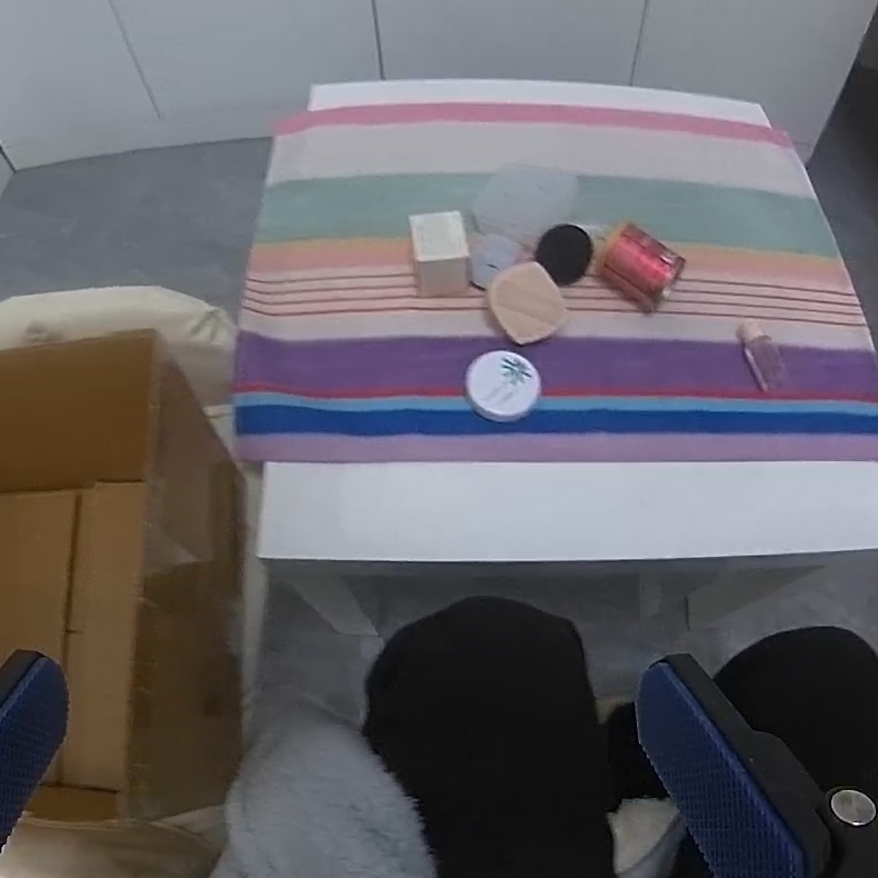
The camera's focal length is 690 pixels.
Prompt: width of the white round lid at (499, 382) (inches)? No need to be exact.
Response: About 2in

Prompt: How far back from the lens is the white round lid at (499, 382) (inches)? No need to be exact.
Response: About 20in

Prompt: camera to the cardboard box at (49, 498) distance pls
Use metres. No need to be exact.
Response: About 0.58m

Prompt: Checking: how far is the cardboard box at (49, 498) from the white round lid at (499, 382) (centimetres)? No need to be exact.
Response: About 40cm

